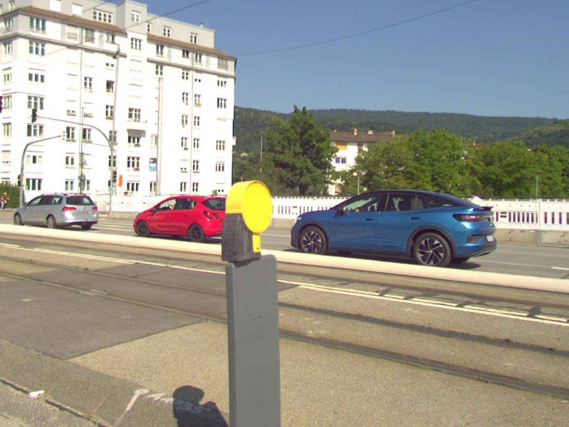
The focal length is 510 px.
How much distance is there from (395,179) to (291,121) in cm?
1474

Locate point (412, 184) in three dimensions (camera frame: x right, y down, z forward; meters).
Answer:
(14.05, -3.27, 58.36)

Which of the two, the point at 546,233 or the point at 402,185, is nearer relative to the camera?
the point at 546,233

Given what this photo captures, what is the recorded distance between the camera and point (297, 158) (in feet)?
163

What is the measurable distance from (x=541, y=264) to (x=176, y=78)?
55842 mm

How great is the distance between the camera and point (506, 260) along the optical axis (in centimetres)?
1296

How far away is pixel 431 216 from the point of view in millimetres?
10790

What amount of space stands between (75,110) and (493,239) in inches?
2008

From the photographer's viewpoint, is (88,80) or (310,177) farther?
(88,80)

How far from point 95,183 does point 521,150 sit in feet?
203

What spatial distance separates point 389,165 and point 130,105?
102 feet

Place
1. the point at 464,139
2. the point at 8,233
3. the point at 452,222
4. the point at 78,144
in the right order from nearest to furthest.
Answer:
the point at 452,222
the point at 8,233
the point at 78,144
the point at 464,139

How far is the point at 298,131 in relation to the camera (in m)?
50.9

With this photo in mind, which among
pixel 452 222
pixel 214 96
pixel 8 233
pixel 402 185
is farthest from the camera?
pixel 214 96

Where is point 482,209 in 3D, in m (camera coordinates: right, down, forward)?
(3.87, -0.10, 10.62)

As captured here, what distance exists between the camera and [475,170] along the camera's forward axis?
71252 millimetres

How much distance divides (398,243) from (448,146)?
60756 mm

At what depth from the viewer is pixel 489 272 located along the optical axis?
34.8ft

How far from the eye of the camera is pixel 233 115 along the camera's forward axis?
68.5 m

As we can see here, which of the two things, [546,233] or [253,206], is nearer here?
[546,233]

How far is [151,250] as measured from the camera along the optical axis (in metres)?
11.7

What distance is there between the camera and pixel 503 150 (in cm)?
7261

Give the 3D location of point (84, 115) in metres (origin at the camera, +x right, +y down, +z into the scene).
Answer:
(-22.15, -10.53, 53.34)
